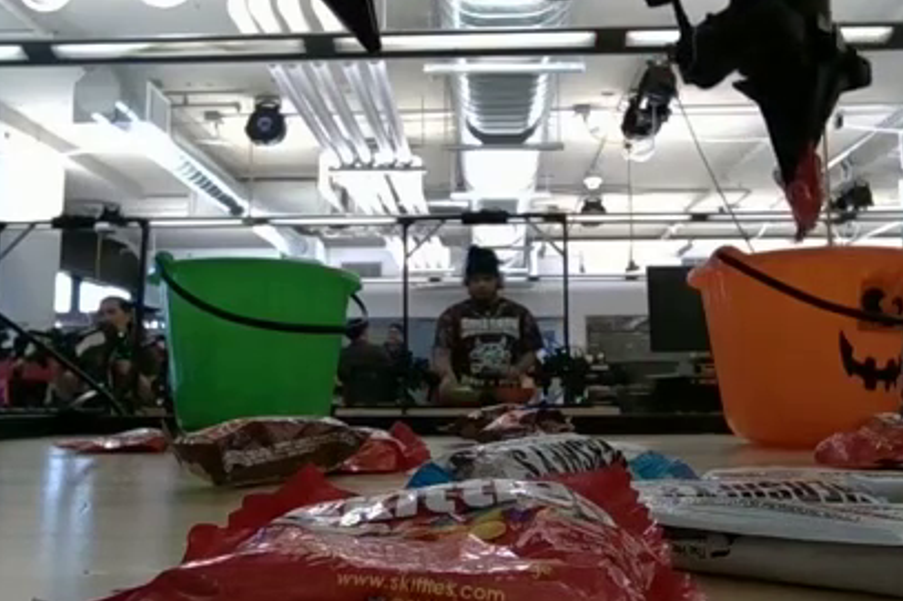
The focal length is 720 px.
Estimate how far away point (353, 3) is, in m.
0.53
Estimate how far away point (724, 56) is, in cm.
55.0
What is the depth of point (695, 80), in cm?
57.8
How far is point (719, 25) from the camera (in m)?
0.46
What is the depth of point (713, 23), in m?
0.47
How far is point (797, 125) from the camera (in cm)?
50.6
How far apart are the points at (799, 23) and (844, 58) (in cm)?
11.8
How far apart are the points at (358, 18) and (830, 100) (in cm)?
34.7
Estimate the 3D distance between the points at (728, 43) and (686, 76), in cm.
10.8
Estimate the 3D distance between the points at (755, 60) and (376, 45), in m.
0.28
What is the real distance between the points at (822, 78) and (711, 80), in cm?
10.3
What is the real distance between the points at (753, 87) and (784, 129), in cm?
3.7
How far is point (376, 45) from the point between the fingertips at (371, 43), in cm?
1.1
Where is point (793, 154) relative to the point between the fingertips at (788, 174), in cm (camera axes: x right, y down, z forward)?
-0.2, -1.2, -1.1
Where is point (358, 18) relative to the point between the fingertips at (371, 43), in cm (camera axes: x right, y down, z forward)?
-0.7, -1.1, -1.9
